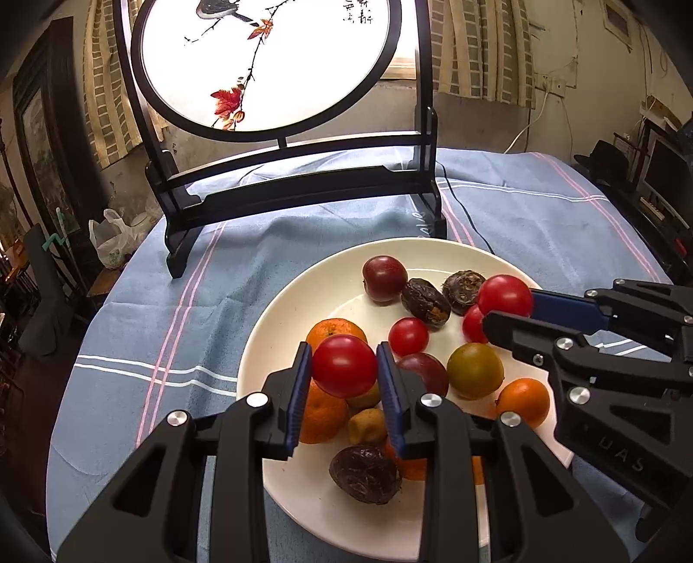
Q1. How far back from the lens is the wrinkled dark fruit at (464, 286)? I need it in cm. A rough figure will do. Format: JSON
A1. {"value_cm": 21}

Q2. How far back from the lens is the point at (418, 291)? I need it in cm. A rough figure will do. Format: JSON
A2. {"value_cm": 19}

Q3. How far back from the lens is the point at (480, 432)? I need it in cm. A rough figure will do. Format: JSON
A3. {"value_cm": 7}

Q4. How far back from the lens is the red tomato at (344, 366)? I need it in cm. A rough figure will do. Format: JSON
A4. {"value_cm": 11}

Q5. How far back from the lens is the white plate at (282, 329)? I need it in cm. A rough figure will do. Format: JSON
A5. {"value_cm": 20}

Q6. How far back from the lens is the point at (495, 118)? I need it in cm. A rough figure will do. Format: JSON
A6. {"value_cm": 75}

